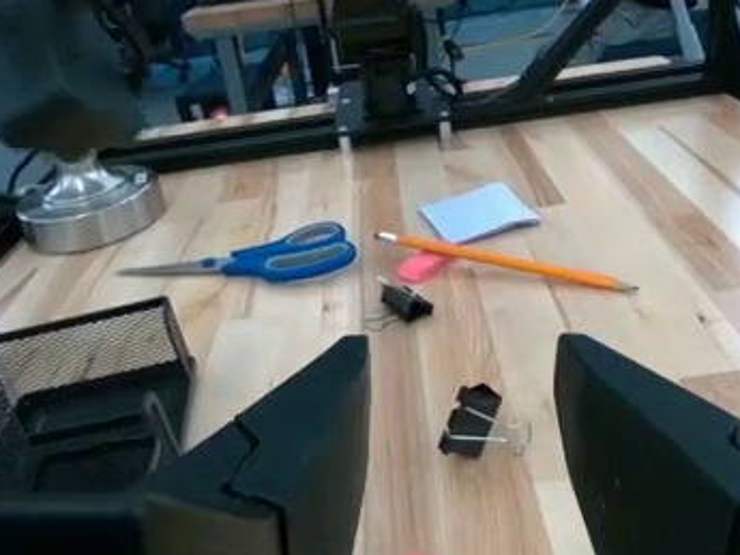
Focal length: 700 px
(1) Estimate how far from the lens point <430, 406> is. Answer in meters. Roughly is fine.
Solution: 0.37 m
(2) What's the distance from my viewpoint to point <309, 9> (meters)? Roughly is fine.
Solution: 1.82 m
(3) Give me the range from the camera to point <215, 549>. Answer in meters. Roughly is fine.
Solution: 0.05 m
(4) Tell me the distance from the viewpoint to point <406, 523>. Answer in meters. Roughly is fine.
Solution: 0.30 m
